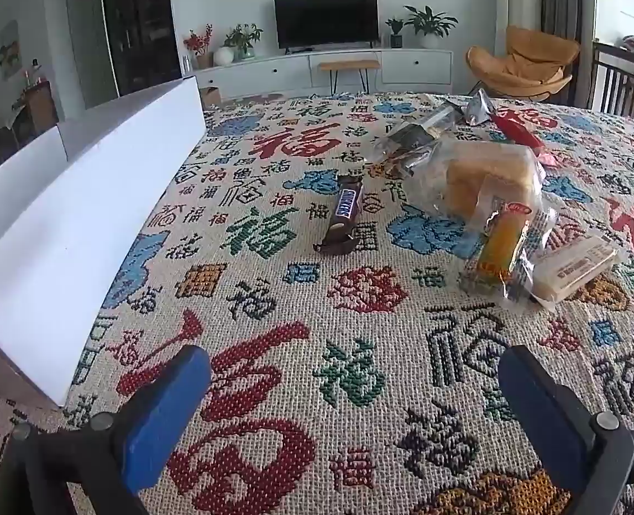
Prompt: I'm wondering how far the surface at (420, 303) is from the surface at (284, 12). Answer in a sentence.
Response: Measured point to point, the surface at (284, 12) and the surface at (420, 303) are 305.6 cm apart.

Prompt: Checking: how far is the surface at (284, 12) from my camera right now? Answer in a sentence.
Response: In this image, the depth of the surface at (284, 12) is roughly 237.2 cm.

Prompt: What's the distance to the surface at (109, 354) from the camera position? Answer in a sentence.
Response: Looking through the camera, the surface at (109, 354) is about 19.2 cm away.

